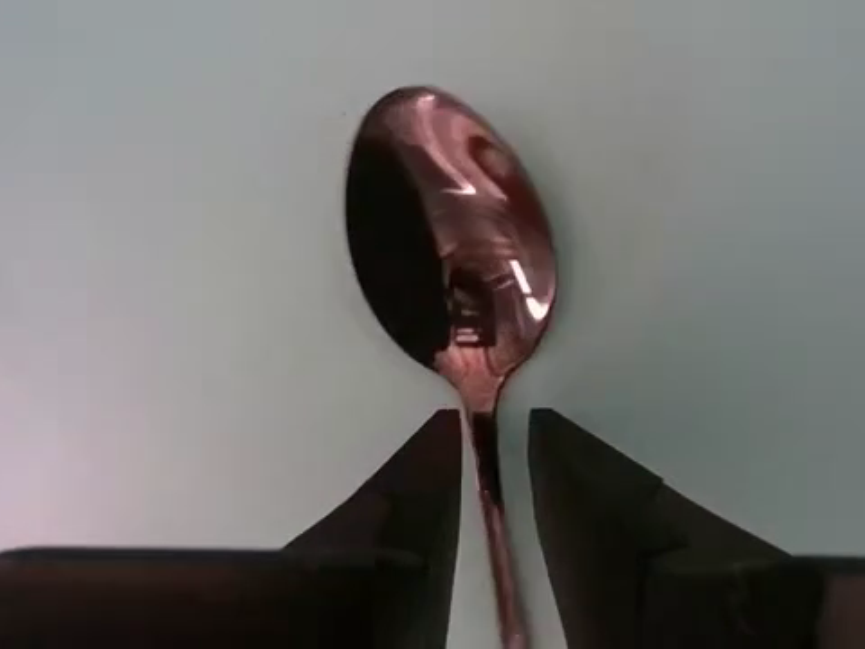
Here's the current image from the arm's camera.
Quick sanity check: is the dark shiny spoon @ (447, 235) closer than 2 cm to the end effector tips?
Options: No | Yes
No
